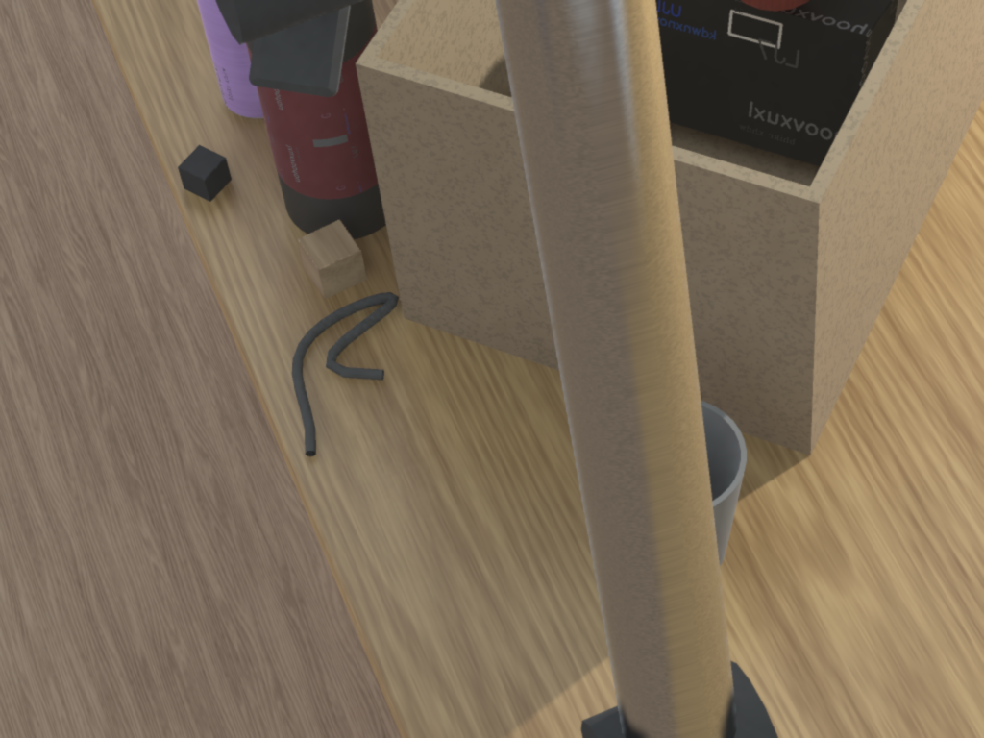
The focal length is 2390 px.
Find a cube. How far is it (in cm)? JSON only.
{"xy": [332, 258], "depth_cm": 142.9}
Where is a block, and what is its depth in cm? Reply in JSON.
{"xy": [205, 173], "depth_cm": 148.8}
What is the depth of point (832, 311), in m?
1.28
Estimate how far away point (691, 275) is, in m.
1.27
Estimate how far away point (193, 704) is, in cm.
211.2
